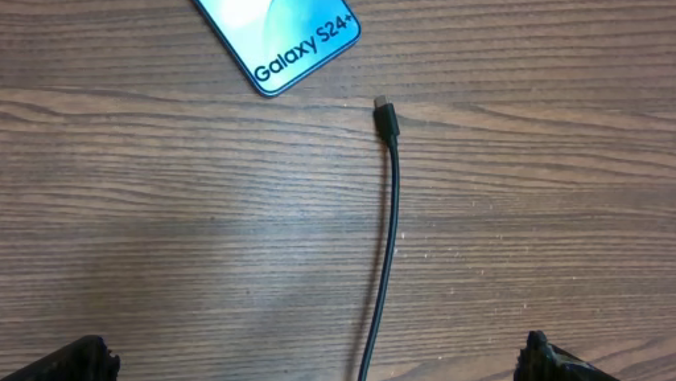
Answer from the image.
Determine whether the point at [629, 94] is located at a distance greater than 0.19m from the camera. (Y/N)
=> Y
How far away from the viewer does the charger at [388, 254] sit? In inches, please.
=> I'd say 10.2in.
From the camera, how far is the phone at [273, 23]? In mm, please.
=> Its depth is about 252mm.
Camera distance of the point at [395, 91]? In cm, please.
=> The camera is 27.7cm from the point at [395, 91].
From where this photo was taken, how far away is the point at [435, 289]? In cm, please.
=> Somewhere near 27.2cm.
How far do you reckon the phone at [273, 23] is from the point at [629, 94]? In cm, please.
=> The distance is about 26.2cm.
